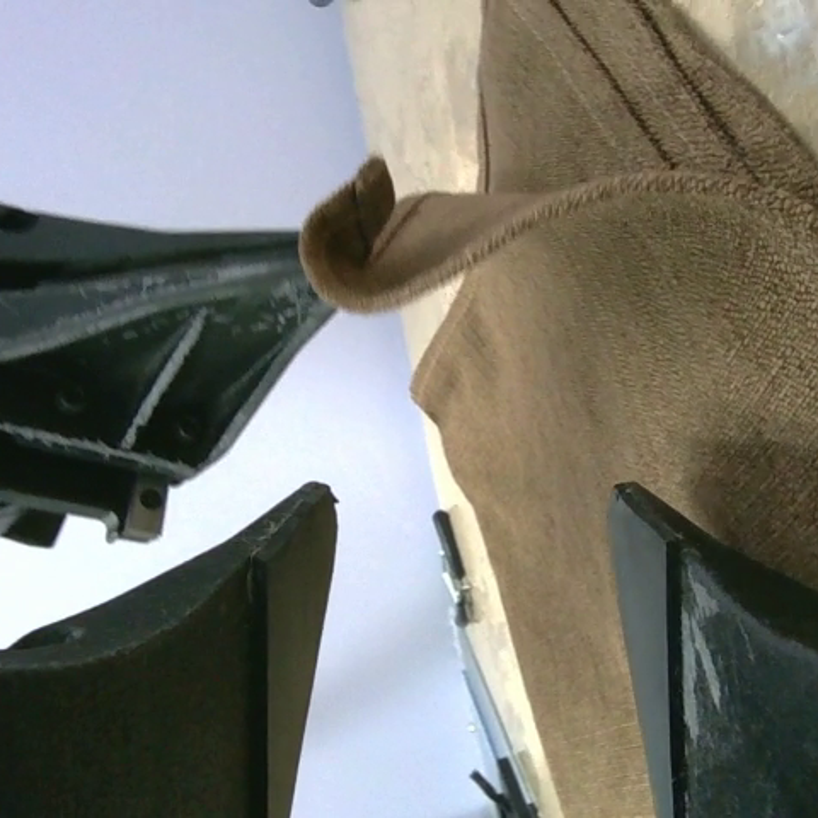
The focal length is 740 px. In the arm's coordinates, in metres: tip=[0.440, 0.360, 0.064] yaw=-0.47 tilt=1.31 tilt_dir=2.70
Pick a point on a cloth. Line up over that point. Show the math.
Cloth: pixel (692, 345)
Going straight down, the gripper lands at: (667, 451)
Error right in the image: about -0.003 m
Error up in the image: about 0.030 m
Image right, in the arm's axes = (cos(yaw), sin(yaw)) = (cos(-0.47), sin(-0.47)) = (0.892, -0.453)
Image up, in the arm's axes = (-sin(yaw), cos(yaw)) = (0.453, 0.892)
Move = error right * image right + error up * image up = -0.003 * (0.892, -0.453) + 0.030 * (0.453, 0.892) = (0.011, 0.028) m
Goal = tip + move = (0.440, 0.360) + (0.011, 0.028) = (0.451, 0.388) m
Length of the move = sqrt(0.011^2 + 0.028^2) = 0.030 m
Already lined up (within 0.02 m)? 0.030 >= 0.02, so no
